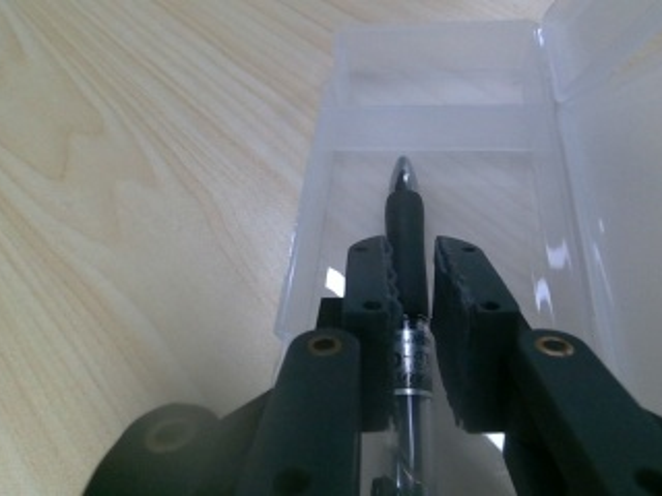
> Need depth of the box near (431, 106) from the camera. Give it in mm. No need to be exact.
162 mm
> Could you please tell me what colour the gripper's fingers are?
Black
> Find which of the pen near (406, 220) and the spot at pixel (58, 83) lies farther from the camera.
the spot at pixel (58, 83)
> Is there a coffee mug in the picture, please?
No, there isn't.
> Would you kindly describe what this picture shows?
A black two-fingered gripper is positioned around a pen with a dark grip, over an open translucent plastic box on a light wood-grain surface.
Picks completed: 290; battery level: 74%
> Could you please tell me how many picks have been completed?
290 picks
